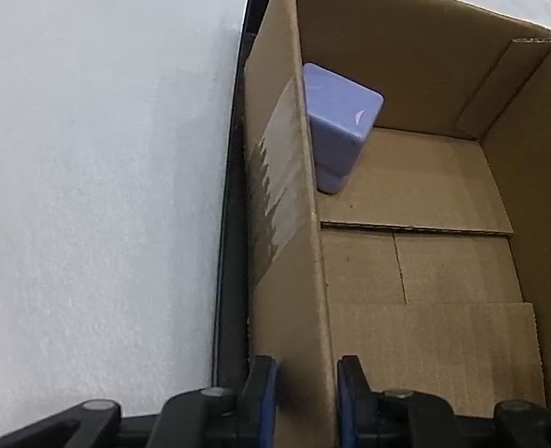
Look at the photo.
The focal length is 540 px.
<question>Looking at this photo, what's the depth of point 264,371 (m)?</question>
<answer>0.125 m</answer>
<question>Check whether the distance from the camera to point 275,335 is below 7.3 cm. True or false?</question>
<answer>false</answer>
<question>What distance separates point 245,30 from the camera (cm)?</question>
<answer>31.6 cm</answer>
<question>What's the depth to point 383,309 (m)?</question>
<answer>0.240 m</answer>
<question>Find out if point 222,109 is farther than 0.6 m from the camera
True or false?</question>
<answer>false</answer>
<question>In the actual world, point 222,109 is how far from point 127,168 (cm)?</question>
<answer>6.6 cm</answer>
